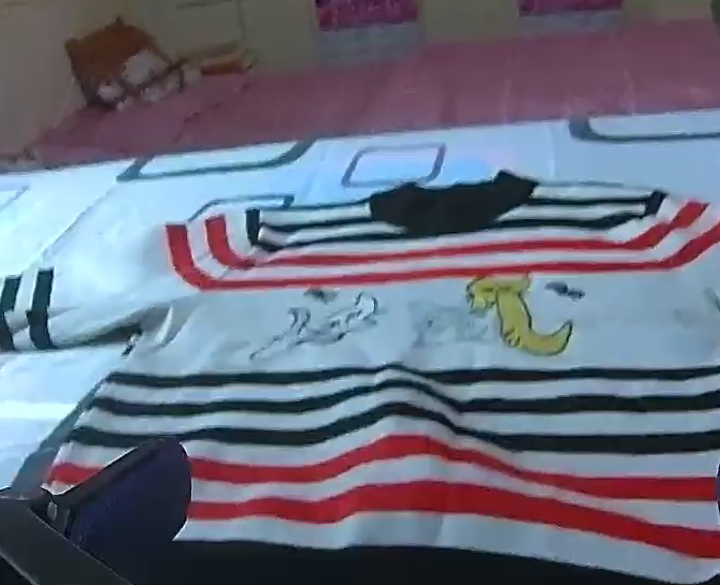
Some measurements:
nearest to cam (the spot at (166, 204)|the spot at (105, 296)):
the spot at (105, 296)
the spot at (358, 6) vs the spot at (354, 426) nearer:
the spot at (354, 426)
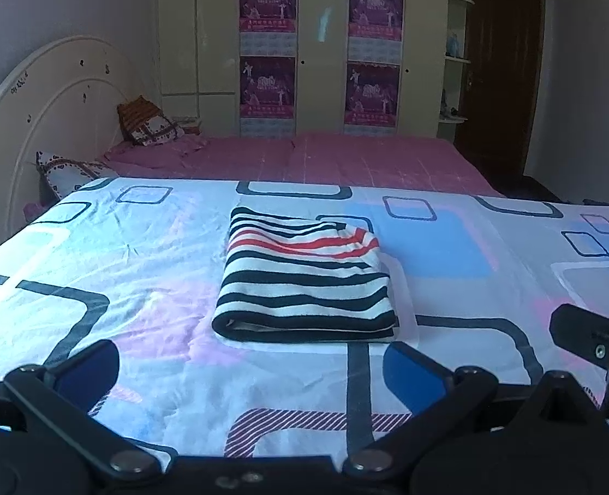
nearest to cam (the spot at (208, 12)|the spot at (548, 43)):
the spot at (208, 12)
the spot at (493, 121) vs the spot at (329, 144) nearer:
the spot at (329, 144)
